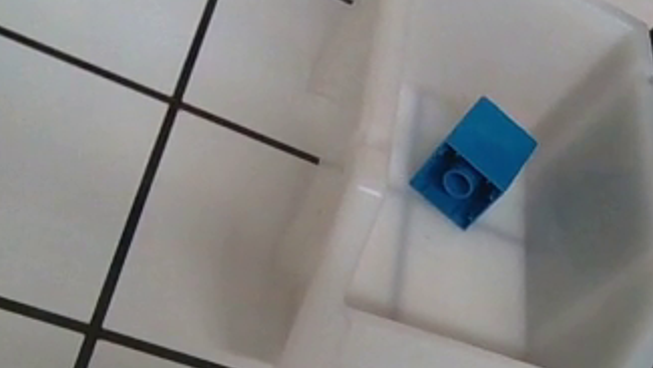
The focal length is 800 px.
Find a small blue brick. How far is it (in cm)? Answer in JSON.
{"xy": [485, 151], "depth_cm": 31.9}
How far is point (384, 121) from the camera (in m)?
0.236
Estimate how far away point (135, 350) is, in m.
0.251
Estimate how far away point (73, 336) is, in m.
0.243
